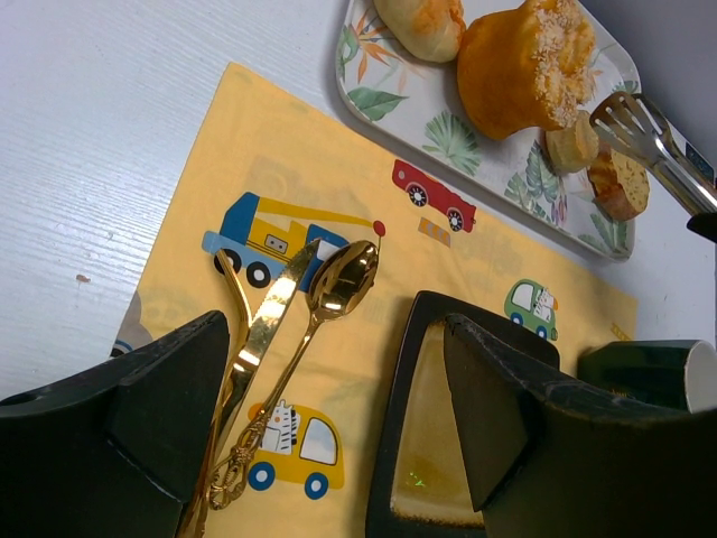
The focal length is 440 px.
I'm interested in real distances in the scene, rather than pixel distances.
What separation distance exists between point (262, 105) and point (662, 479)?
0.325 metres

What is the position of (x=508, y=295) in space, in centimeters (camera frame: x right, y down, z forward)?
(15.9, 2.2, 44.1)

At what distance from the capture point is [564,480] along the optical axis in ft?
0.216

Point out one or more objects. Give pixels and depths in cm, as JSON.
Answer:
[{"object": "gold spoon", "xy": [342, 275], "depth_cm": 31.4}]

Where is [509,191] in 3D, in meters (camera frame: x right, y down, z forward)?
(0.164, -0.085, 0.453)

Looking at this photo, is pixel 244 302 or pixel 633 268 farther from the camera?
pixel 633 268

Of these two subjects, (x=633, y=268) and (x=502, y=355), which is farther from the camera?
(x=633, y=268)

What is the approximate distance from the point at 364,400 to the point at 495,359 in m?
0.255

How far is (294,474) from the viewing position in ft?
1.001

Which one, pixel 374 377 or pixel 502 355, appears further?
pixel 374 377

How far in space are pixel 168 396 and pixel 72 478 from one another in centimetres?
3.5

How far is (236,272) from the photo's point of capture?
0.981 feet

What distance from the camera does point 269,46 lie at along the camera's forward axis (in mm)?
331

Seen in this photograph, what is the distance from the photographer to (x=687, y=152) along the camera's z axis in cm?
71.5

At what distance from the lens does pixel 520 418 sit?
8.2cm

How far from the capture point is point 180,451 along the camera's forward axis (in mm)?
108

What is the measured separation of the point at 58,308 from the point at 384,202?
9.61 inches

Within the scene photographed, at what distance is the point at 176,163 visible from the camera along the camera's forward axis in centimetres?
28.7
